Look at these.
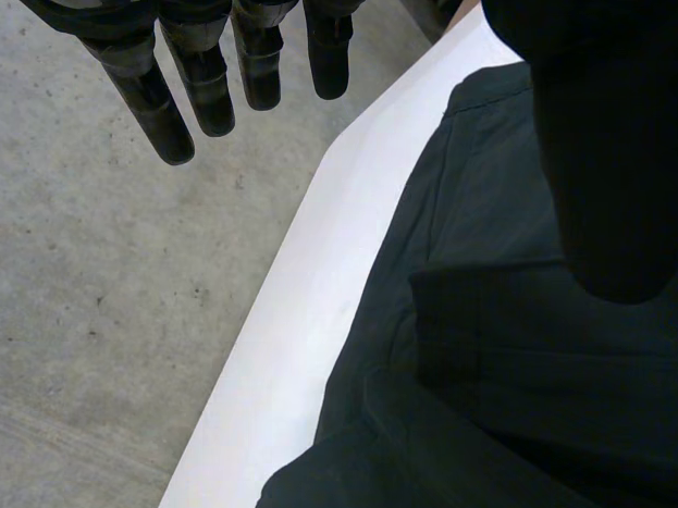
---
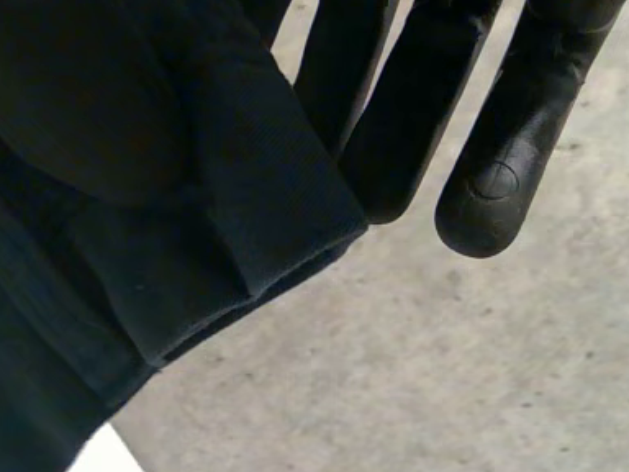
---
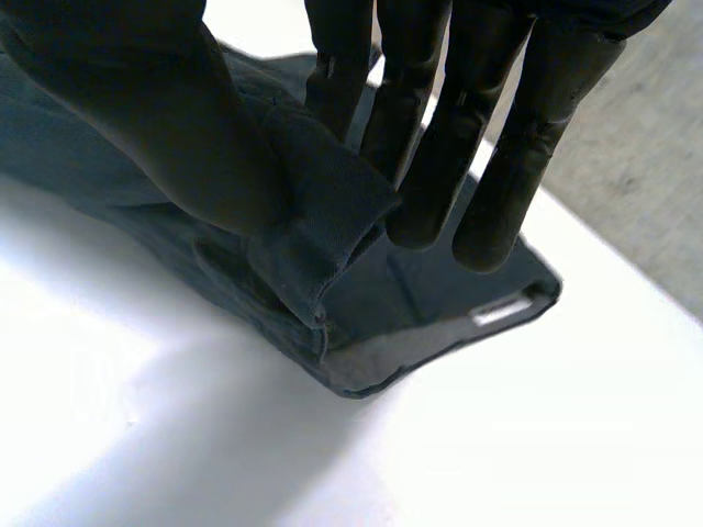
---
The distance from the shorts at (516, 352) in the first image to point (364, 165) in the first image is 18 in.
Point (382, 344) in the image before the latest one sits 26 in from the camera.
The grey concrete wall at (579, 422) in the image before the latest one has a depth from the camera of 24 in.
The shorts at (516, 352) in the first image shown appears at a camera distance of 6 in.
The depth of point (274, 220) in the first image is 28 in.
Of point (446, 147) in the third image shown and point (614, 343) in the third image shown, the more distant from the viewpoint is point (614, 343) in the third image shown.
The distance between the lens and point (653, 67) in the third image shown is 21 in.
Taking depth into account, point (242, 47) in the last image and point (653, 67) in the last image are 20 in apart.
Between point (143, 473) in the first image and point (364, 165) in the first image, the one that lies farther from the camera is point (364, 165) in the first image.
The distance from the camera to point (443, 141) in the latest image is 5 in.
